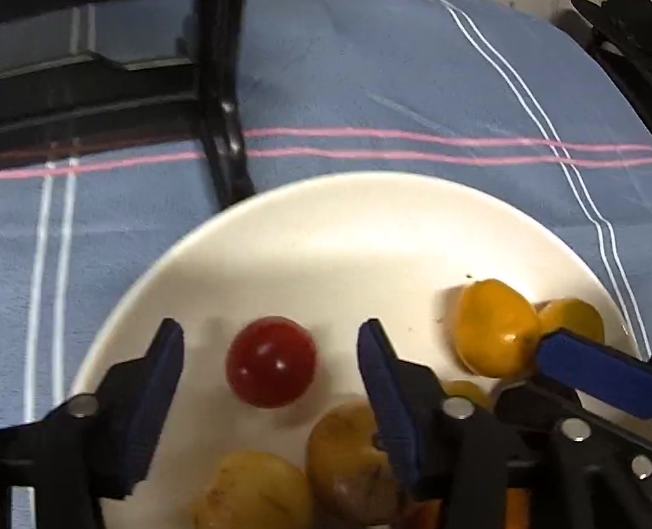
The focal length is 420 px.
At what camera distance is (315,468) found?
0.121 metres

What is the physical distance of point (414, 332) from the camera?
0.177 m

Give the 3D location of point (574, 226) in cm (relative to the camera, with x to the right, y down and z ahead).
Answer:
(15.4, -1.8, 22.3)

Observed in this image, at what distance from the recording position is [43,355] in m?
0.138

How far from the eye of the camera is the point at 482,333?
0.508ft

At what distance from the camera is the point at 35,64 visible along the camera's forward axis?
129 mm

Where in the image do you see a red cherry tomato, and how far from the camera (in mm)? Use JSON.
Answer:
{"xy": [271, 361], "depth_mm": 132}

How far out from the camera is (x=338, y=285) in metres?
0.171

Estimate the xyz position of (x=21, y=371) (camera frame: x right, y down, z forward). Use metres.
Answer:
(-0.120, 0.048, 0.131)

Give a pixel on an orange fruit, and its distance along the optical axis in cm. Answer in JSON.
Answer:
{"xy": [493, 326], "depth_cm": 15.4}

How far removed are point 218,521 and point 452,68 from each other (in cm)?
29.5

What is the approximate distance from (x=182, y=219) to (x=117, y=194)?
37mm

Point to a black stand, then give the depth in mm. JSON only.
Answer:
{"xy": [228, 28], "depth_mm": 136}

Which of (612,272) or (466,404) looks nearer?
(466,404)

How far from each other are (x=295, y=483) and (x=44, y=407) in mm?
100

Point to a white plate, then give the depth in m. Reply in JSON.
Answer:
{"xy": [337, 231], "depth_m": 0.171}

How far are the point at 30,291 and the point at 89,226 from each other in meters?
0.042

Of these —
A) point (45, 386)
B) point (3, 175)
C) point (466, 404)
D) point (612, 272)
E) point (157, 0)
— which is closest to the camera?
point (466, 404)

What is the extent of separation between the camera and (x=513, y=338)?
0.498ft

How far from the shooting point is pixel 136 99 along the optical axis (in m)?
0.161

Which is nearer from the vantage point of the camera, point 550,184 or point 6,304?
point 6,304
